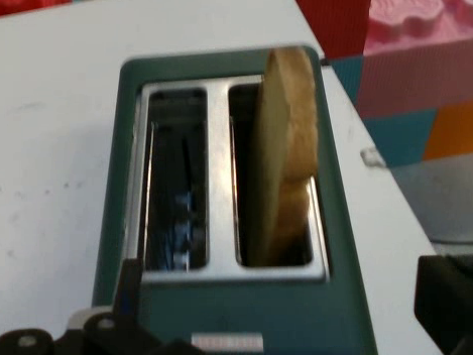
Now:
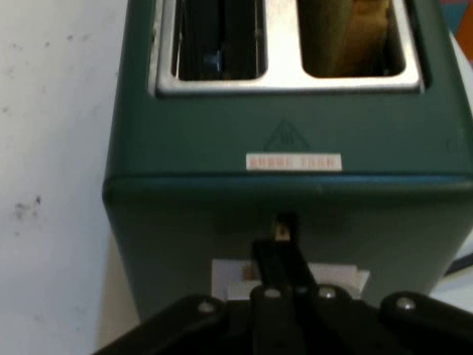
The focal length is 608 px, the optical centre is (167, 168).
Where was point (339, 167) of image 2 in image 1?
[261, 347]
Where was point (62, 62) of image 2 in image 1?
[59, 207]
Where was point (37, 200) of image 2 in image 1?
hidden
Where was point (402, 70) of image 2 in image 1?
[312, 260]
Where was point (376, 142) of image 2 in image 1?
[290, 325]
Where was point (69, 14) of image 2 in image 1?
[65, 163]
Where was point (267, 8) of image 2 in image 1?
[211, 206]
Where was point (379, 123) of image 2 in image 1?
[293, 308]
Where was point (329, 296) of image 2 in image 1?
out of view
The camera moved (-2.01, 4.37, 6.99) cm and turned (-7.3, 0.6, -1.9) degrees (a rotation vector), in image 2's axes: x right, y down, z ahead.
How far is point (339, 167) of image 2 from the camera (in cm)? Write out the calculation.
Match in image 1: (261, 347)
Lens distortion: small
With the camera's turn undone = (261, 347) rotated by (7.3, -0.6, 1.9) degrees = (247, 268)
Parallax in y = 268 − 167 = 101 px
Pixels from centre = 268 − 168 = 100 px
Depth = (focal length × move down − pixels from centre × move ahead) / parallax = (608 × 4.37 − 100 × 6.99) / 101 = (2656.96 − 699) / 101 = 1957.96 / 101 = 19.4 cm
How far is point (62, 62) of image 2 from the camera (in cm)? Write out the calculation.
Match in image 1: (59, 207)
Lens distortion: small
With the camera's turn undone = (59, 207) rotated by (7.3, -0.6, 1.9) degrees = (52, 126)
Parallax in y = 126 − 62 = 64 px
Pixels from centre = 126 − 168 = -42 px
Depth = (focal length × move down − pixels from centre × move ahead) / parallax = (608 × 4.37 − (-42) × 6.99) / 64 = (2656.96 − (-293.58)) / 64 = 2950.54 / 64 = 46.1 cm
